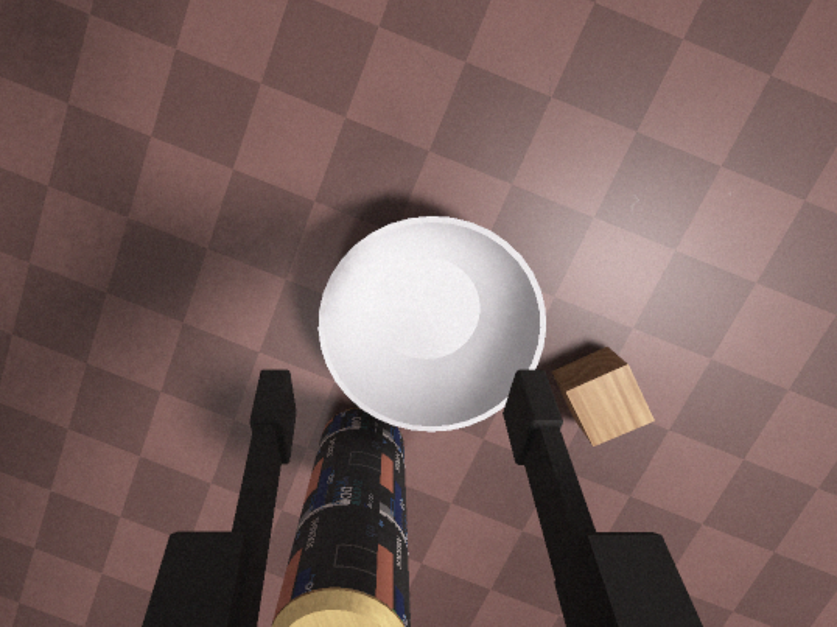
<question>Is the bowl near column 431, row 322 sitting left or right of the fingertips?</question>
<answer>right</answer>
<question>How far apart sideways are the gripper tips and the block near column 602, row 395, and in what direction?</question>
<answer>right: 12 cm</answer>
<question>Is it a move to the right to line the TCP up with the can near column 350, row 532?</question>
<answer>no</answer>
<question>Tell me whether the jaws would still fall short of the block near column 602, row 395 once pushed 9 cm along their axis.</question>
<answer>no</answer>
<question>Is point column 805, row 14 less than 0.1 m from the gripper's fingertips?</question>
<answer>no</answer>
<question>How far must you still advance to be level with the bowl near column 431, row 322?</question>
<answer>about 11 cm</answer>
